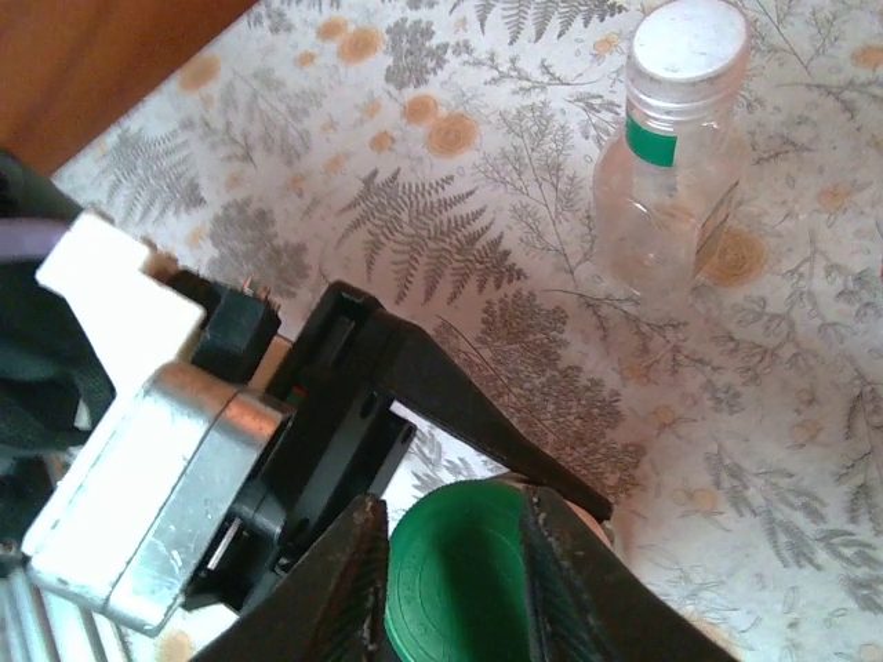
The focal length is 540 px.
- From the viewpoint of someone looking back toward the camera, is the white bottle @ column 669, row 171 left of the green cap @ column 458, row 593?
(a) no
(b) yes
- b
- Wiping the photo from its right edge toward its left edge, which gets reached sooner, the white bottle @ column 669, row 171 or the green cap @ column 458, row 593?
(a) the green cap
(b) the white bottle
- b
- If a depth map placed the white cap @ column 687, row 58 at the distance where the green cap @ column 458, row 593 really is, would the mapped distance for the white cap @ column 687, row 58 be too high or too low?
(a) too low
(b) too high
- a
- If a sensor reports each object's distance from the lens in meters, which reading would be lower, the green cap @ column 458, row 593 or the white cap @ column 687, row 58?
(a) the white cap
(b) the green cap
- b
